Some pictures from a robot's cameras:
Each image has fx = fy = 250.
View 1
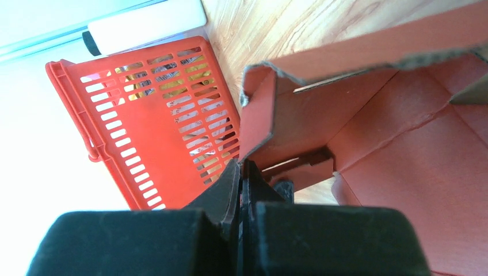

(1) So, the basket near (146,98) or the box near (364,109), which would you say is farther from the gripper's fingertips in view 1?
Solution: The basket
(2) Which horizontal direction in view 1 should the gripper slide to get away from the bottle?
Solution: Right
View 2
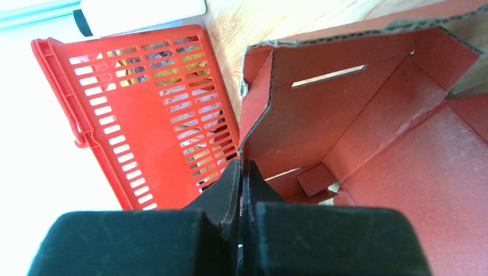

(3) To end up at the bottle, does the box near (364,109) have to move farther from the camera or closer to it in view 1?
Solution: Farther
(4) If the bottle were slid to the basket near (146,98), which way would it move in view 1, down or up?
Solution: Down
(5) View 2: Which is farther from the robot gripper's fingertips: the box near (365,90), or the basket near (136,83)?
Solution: The basket
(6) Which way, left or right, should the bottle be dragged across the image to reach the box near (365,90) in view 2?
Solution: Right
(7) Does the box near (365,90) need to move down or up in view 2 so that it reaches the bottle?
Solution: Up
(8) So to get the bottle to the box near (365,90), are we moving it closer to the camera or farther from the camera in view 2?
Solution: Closer
